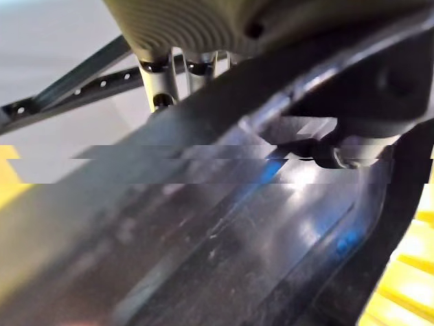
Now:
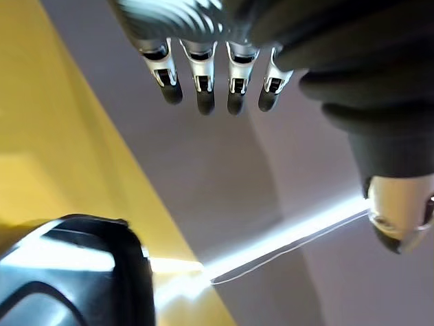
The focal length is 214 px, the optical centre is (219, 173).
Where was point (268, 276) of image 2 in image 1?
out of view
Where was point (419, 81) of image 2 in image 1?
on the gripper
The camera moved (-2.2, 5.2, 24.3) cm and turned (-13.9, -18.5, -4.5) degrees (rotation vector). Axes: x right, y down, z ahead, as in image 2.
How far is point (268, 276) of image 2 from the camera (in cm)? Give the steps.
In image 1: out of view, so can't triangulate
Depth ≈ 78.0 cm
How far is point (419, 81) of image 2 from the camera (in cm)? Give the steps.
In image 1: it moves with the camera, so can't triangulate
Depth ≈ 6.5 cm
